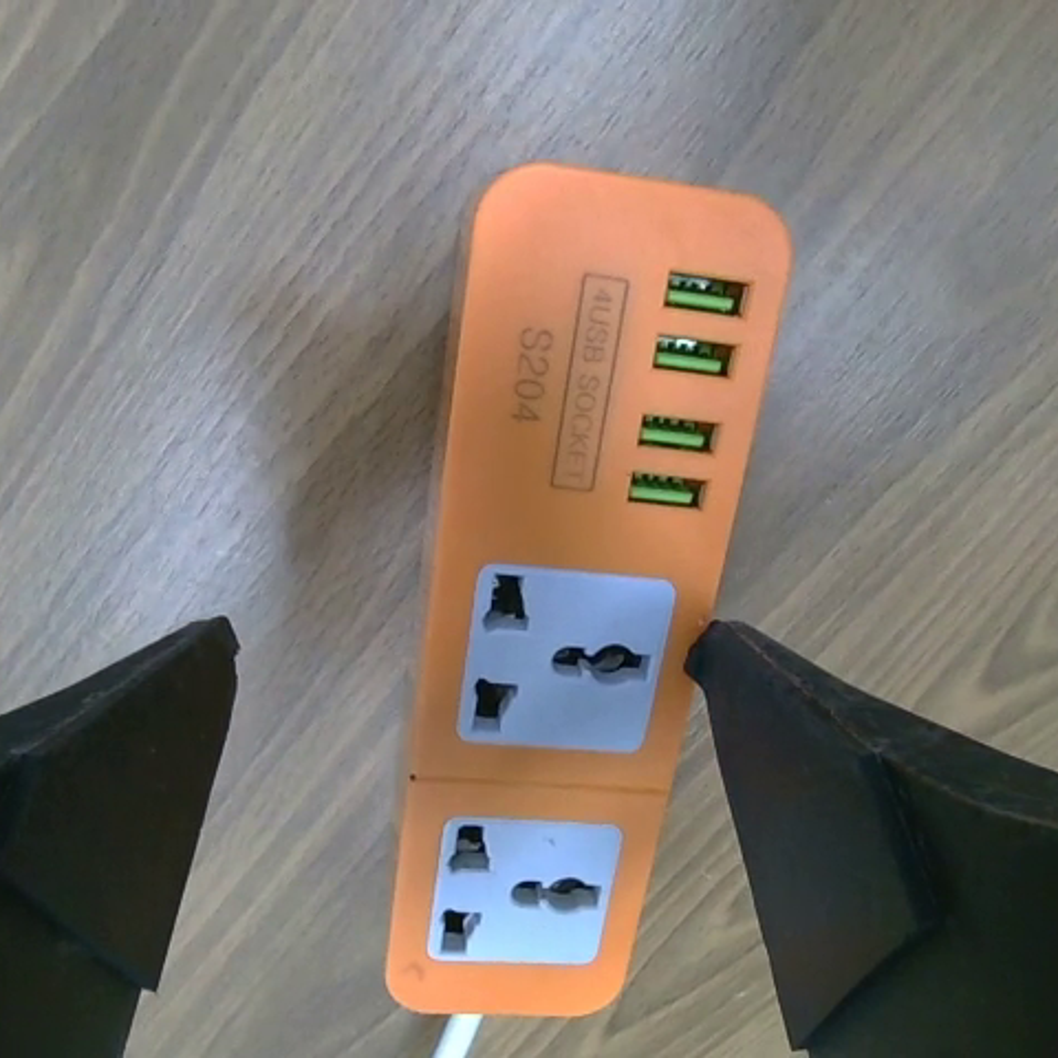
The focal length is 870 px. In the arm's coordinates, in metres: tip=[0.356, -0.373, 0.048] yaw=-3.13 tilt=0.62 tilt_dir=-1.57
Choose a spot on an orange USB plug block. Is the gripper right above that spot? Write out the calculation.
Orange USB plug block: pixel (620, 298)
Spot straight below the gripper: (468, 635)
Gap right in the image ≈ 0.024 m
Gap up in the image ≈ 0.056 m
Image right, in the arm's axes = (cos(yaw), sin(yaw)) = (cos(-3.13), sin(-3.13)) = (-1.000, -0.012)
Image up, in the arm's axes = (-sin(yaw), cos(yaw)) = (0.012, -1.000)
Move = gap right × image right + gap up × image up = 0.024 × (-1.000, -0.012) + 0.056 × (0.012, -1.000) = (-0.023, -0.056) m
Goal = tip + move = (0.356, -0.373) + (-0.023, -0.056) = (0.333, -0.429) m
Distance to move = √((-0.023)² + (-0.056)²) = 0.061 m
Lined up (within 0.02 m)? 0.061 ≥ 0.02, so no
